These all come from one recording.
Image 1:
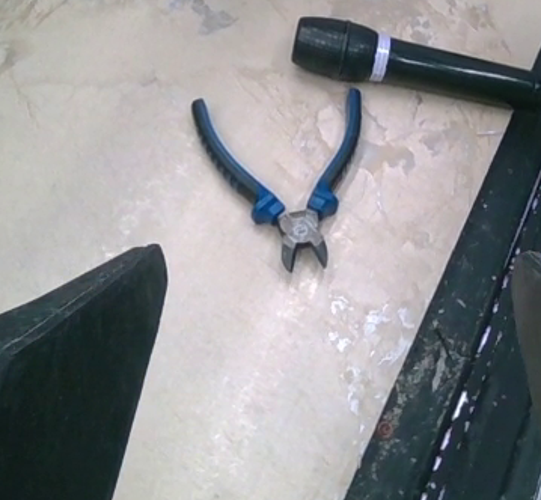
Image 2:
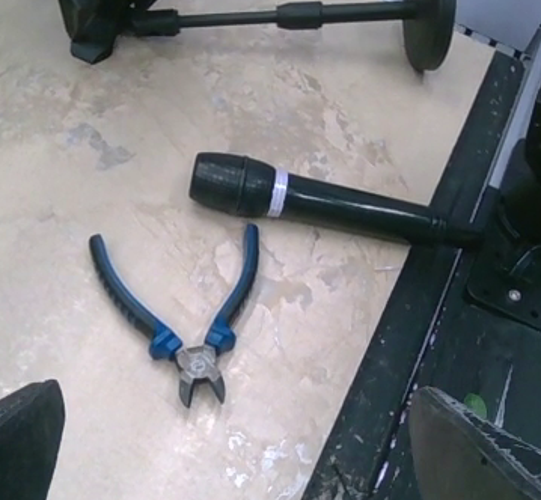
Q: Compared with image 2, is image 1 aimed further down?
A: yes
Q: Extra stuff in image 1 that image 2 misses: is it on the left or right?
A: left
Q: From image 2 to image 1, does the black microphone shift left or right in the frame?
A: right
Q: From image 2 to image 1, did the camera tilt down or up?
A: down
